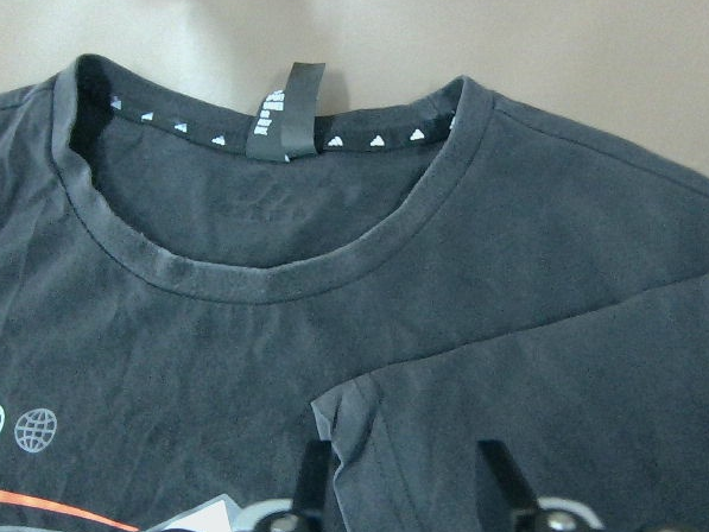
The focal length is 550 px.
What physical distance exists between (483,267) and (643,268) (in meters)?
0.065

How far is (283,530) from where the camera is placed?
4.05 inches

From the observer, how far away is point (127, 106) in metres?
0.282

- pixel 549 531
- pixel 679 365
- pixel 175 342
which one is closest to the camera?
pixel 549 531

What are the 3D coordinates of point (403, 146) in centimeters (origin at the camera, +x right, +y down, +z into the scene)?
(2.3, -5.6, 26.0)

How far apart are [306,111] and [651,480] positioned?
0.669ft

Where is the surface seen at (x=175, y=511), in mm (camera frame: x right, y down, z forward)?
(-68, 93, 209)

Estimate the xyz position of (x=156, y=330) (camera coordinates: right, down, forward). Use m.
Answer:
(-0.084, 0.028, 0.235)

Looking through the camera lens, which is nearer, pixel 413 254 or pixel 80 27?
pixel 413 254

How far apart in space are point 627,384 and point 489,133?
121 millimetres

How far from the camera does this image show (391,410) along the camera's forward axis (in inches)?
8.38

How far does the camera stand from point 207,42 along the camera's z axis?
1.000ft

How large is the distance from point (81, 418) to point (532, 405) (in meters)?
0.179

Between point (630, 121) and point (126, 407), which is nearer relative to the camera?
point (126, 407)

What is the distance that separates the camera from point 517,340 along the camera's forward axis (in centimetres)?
21.9

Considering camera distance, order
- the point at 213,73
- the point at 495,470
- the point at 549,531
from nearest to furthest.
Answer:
the point at 549,531 → the point at 495,470 → the point at 213,73

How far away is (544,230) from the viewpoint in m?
0.237

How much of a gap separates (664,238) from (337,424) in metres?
0.157

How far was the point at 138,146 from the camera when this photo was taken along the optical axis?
0.274m

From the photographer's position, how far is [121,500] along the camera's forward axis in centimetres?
21.2

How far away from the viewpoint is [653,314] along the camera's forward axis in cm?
21.6

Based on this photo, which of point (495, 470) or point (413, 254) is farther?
point (413, 254)

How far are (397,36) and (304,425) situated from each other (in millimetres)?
204
